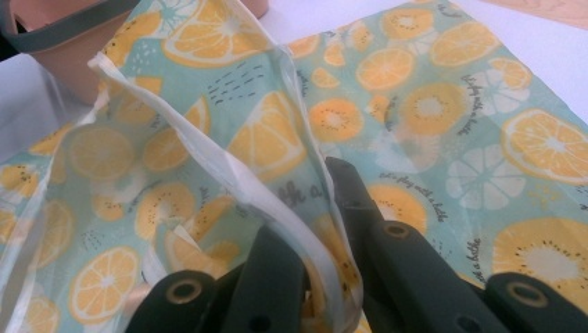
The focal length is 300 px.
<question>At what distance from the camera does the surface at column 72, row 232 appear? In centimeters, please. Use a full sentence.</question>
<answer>Measured from the camera, the surface at column 72, row 232 is 22 cm away.</answer>
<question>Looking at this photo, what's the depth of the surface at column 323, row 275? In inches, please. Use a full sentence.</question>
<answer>From where the picture was taken, the surface at column 323, row 275 is about 3 in away.</answer>
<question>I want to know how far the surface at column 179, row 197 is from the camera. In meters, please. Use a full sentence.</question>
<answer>The distance from the camera to the surface at column 179, row 197 is 0.22 m.</answer>
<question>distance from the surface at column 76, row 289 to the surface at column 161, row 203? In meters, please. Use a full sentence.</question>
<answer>Measured in 3D, the distance from the surface at column 76, row 289 to the surface at column 161, row 203 is 0.08 m.</answer>
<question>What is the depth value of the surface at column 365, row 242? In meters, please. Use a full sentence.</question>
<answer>The surface at column 365, row 242 appears at a camera distance of 0.07 m.</answer>
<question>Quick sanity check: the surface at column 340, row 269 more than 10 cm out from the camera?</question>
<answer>No</answer>
